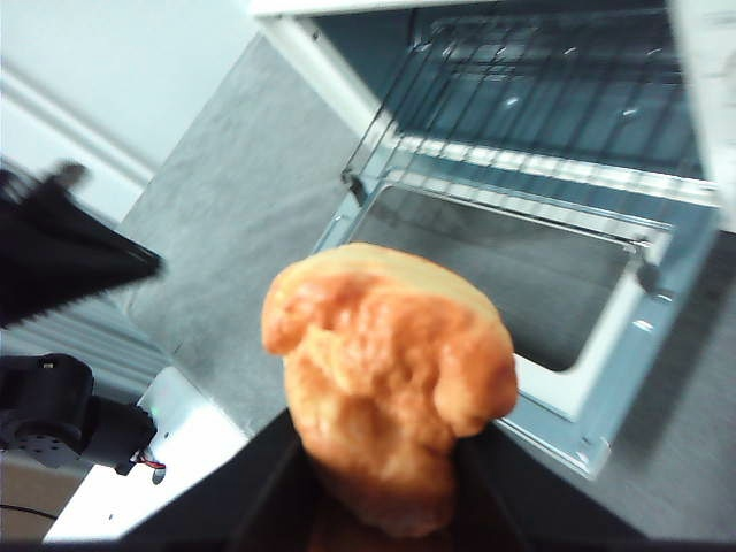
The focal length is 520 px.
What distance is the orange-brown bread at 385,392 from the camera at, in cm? 8.4
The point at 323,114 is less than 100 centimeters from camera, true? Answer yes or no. Yes.
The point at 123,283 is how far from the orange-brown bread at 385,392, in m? 0.231
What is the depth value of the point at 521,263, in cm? 39.1
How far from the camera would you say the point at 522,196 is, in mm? 396
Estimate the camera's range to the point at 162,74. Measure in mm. 1422
